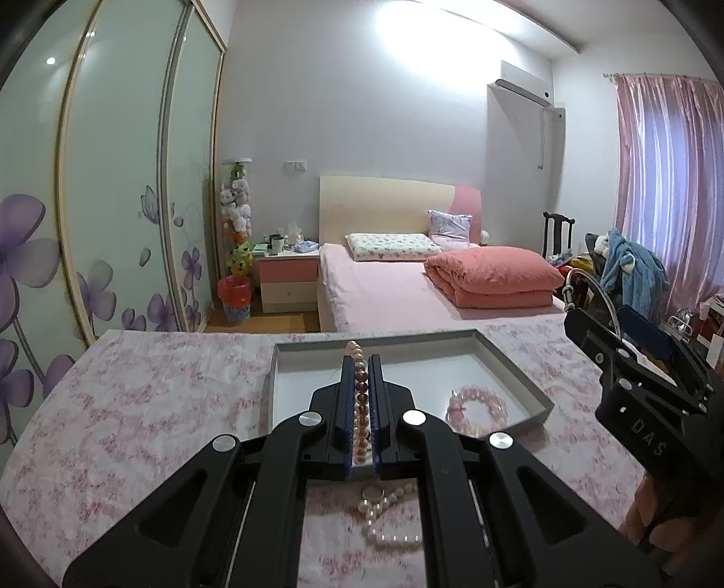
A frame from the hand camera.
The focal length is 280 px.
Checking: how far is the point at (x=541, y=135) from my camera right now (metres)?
2.29 metres.

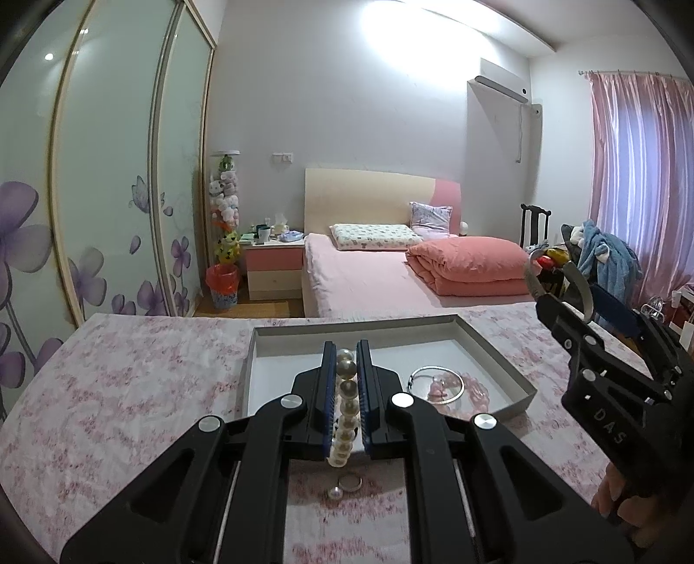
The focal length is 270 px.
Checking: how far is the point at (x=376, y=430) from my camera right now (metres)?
0.07 metres.

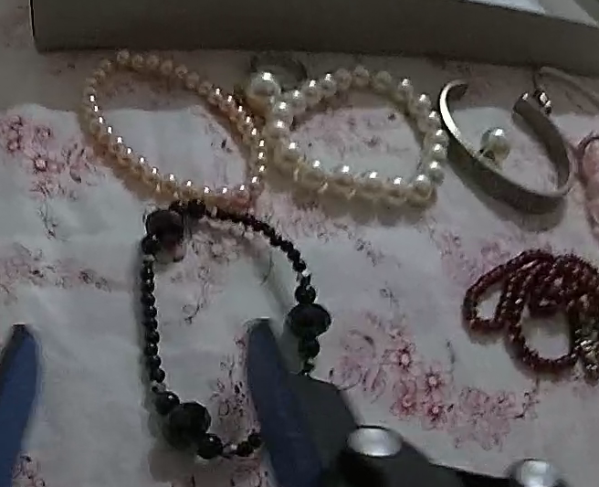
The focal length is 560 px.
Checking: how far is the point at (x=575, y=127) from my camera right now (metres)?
0.26 metres.

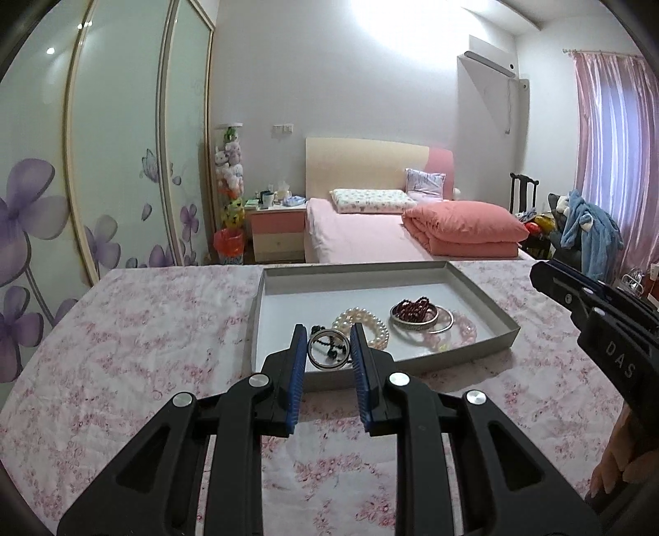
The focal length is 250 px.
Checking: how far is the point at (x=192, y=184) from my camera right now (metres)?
1.69 metres.

